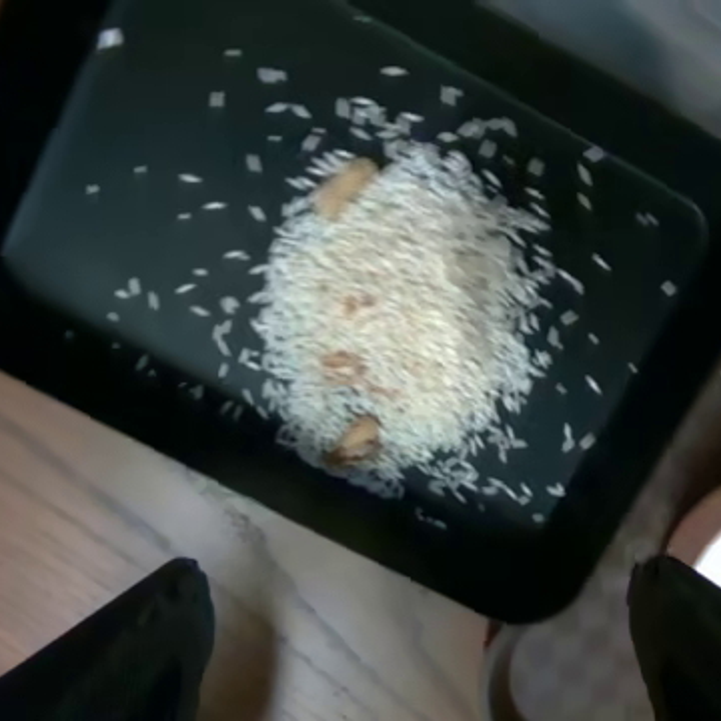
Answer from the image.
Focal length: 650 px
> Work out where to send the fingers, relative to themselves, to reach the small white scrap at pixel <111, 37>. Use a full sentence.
The arm brings its fingertips to the small white scrap at pixel <111, 37> by translating the gripper 0.117 metres to the left, 0.075 metres up and 0.206 metres forward.
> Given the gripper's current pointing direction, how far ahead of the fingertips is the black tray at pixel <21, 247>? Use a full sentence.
The forward distance from the fingertips along the tool axis to the black tray is 0.180 metres.
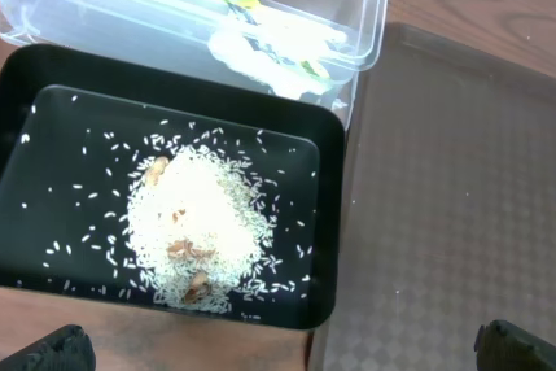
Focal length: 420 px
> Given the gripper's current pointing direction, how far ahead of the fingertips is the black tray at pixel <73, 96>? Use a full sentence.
The forward distance from the fingertips along the tool axis to the black tray at pixel <73, 96> is 0.287 metres.
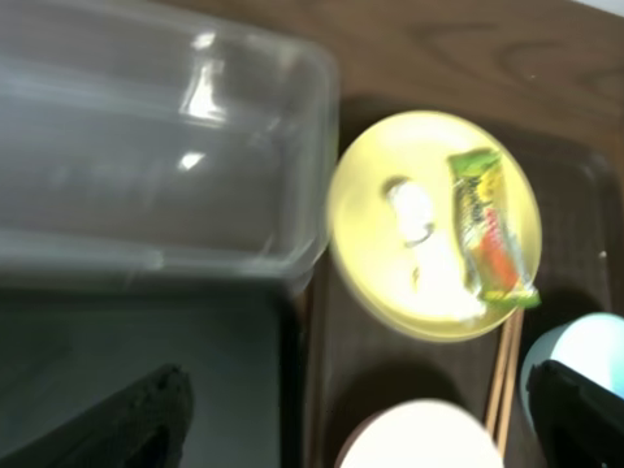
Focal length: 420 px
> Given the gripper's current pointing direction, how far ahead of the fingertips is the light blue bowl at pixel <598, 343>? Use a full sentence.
The forward distance from the fingertips along the tool axis to the light blue bowl is 0.208 metres.
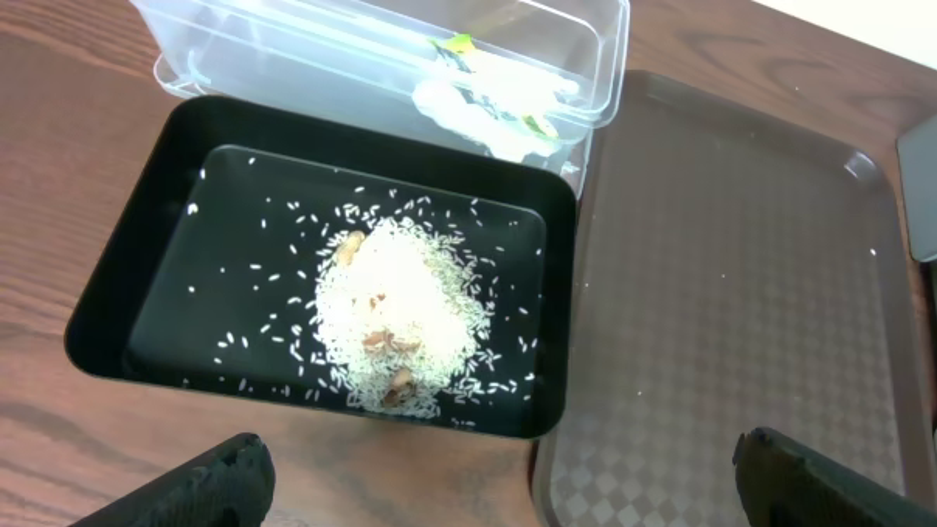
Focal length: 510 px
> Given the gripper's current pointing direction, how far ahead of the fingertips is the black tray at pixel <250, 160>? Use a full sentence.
The forward distance from the fingertips along the tool axis to the black tray at pixel <250, 160> is 0.285 metres.
